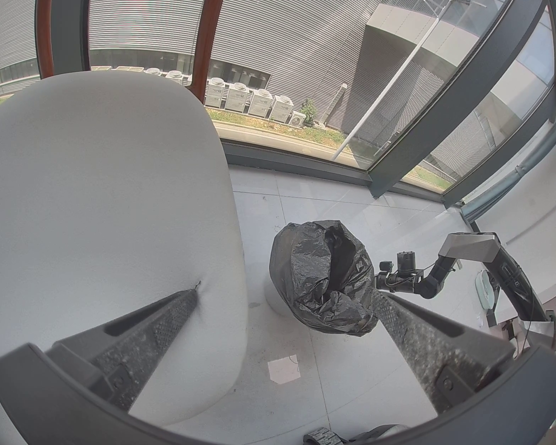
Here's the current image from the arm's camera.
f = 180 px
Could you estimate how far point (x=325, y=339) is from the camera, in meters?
It's 0.518 meters away.
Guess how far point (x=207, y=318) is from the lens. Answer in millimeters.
About 97 millimeters from the camera.
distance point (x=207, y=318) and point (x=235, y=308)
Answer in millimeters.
18 millimeters or so.
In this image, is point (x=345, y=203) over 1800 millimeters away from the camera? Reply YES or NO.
NO.
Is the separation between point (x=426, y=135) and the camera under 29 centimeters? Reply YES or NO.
NO.
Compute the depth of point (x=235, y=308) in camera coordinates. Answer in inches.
4.2 inches.
